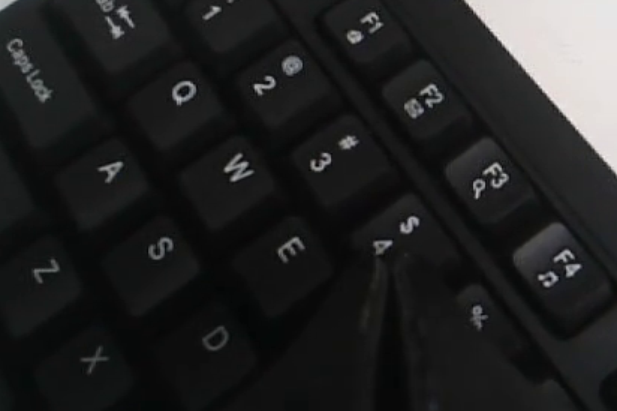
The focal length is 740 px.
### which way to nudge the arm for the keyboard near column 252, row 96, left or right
Left.

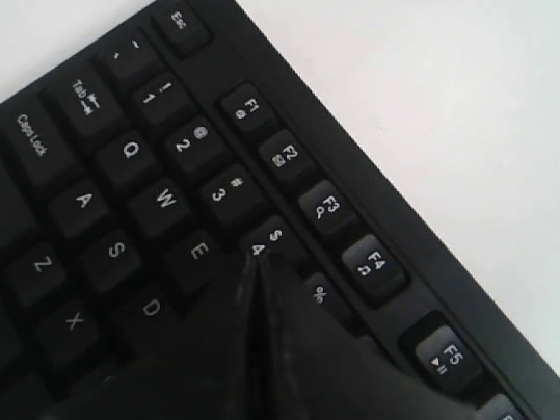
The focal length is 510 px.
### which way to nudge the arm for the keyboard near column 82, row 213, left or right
Left.

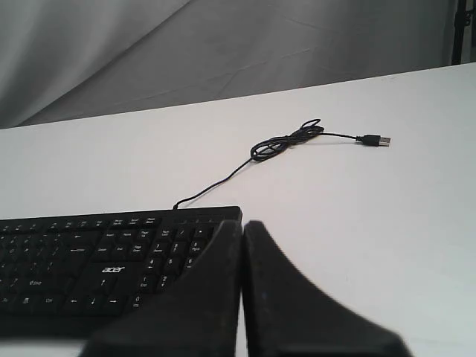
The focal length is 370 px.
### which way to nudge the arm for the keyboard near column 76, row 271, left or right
Left.

